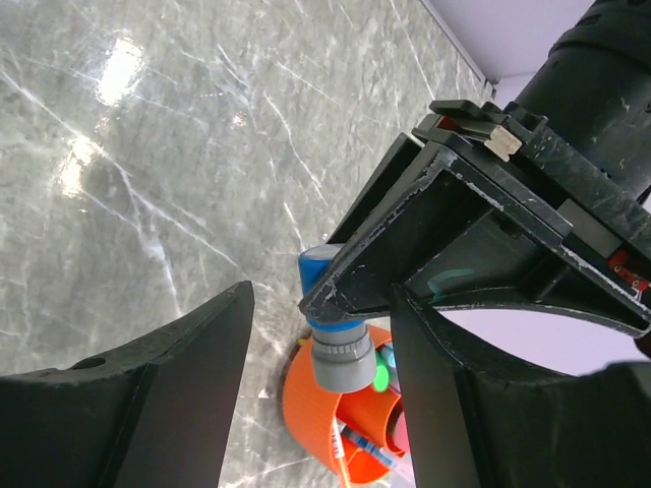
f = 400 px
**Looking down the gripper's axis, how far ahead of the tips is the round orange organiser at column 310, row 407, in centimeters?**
roughly 3.6 centimeters

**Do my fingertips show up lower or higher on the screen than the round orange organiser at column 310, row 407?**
higher

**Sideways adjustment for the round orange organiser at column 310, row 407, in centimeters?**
1.5 centimeters left

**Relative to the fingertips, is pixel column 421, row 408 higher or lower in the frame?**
lower

